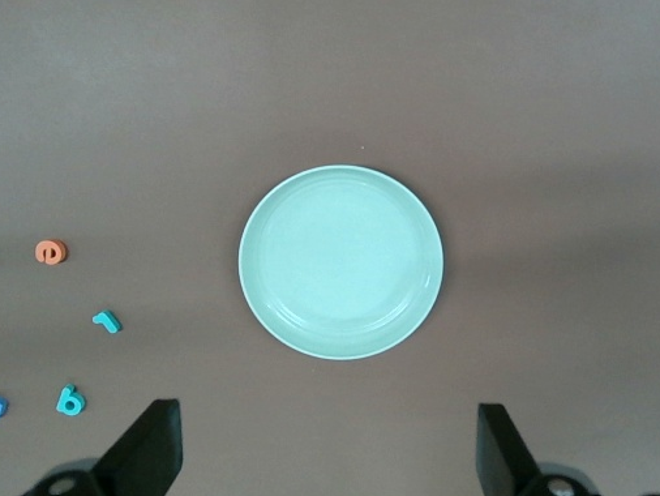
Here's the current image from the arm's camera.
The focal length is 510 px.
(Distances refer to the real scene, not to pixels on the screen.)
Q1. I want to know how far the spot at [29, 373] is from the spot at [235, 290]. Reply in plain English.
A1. approx 25.2 cm

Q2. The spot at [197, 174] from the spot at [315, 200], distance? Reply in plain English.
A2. roughly 11.7 cm

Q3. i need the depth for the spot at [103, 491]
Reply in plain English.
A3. The spot at [103, 491] sits about 11.7 cm away.

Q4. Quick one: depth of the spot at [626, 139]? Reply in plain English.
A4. The spot at [626, 139] sits about 46.1 cm away.

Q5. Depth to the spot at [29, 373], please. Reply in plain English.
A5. It's roughly 57.7 cm from the lens.

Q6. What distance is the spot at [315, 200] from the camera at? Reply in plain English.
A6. Roughly 49.4 cm from the viewpoint.

